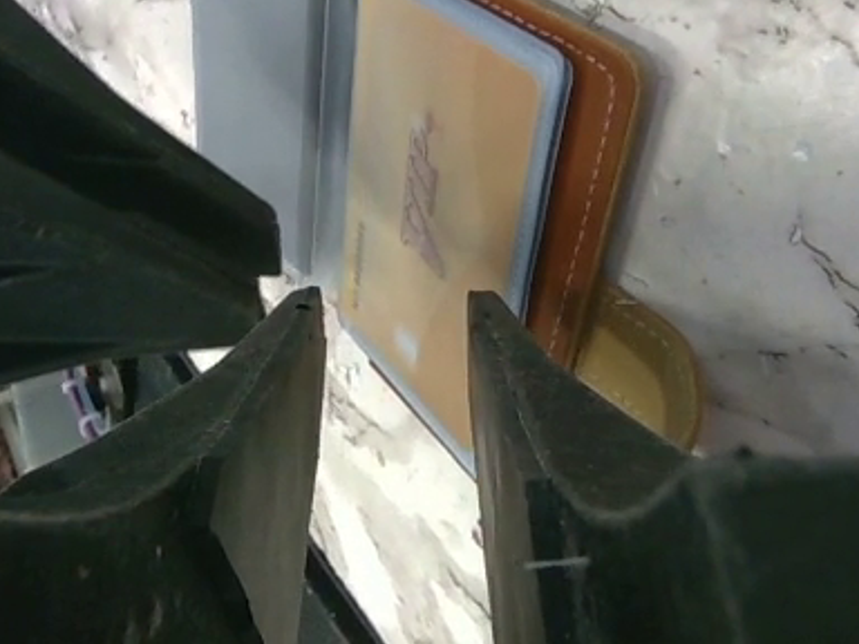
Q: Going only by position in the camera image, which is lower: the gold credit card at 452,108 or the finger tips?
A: the finger tips
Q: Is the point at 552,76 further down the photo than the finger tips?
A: no
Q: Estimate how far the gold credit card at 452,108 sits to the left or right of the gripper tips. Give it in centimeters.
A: right 1.1 centimeters
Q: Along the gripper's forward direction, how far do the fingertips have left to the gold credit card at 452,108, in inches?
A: around 1.3 inches
